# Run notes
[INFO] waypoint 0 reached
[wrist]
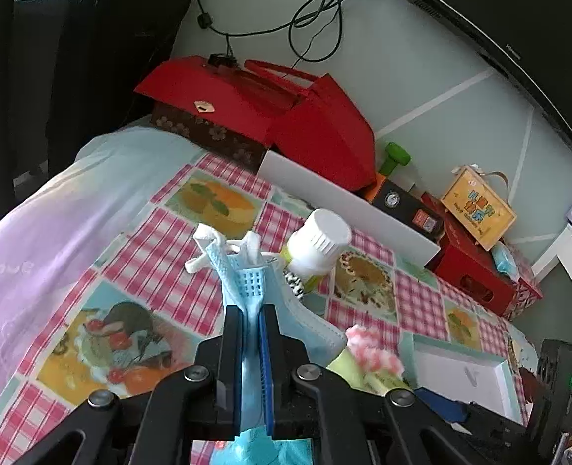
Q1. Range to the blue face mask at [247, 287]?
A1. 4.9 inches

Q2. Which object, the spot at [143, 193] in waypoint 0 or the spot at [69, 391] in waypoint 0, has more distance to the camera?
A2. the spot at [143, 193] in waypoint 0

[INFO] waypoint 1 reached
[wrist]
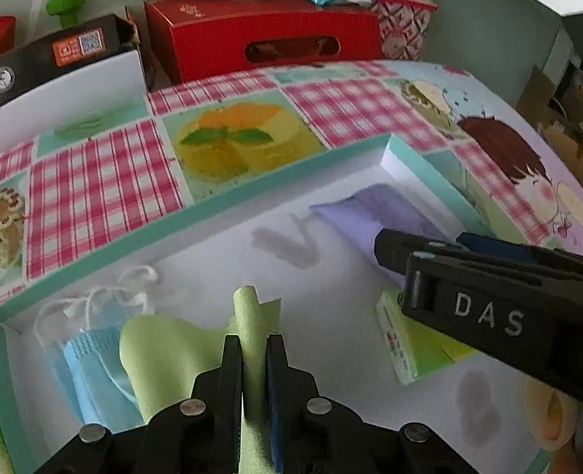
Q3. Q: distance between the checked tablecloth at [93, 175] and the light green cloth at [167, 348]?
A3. 6.5 inches

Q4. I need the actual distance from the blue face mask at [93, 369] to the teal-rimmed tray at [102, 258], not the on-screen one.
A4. 2.4 inches

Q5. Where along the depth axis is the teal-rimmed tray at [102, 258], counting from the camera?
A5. 5.8 inches

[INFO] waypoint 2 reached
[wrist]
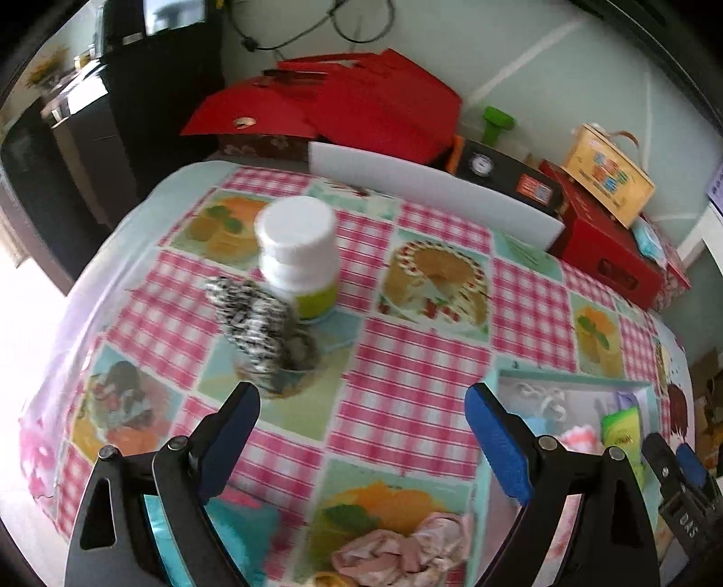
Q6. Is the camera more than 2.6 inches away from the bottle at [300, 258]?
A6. yes

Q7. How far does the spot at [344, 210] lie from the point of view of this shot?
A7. 12.3 inches

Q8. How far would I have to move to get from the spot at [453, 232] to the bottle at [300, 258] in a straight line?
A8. 8.7 inches

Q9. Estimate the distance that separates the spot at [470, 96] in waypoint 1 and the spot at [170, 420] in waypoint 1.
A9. 17.4 inches

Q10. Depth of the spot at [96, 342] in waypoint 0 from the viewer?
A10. 8.0 inches

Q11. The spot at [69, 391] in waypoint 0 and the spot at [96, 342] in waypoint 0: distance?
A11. 2.0 inches

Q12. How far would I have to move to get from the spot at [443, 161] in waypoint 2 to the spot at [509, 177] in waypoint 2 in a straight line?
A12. 3.8 inches

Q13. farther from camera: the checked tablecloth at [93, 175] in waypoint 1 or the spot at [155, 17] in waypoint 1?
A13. the spot at [155, 17] in waypoint 1

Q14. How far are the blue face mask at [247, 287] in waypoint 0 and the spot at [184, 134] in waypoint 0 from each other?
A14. 24.7 inches

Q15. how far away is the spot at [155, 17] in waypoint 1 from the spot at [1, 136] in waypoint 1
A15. 11.1 inches

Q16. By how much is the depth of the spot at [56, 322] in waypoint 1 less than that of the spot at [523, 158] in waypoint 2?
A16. 14.2 inches

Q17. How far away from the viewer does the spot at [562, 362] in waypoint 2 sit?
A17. 9.4 inches

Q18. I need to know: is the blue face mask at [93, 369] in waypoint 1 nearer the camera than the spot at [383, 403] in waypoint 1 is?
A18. yes

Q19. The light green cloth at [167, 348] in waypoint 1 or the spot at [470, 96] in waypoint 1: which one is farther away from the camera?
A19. the spot at [470, 96] in waypoint 1

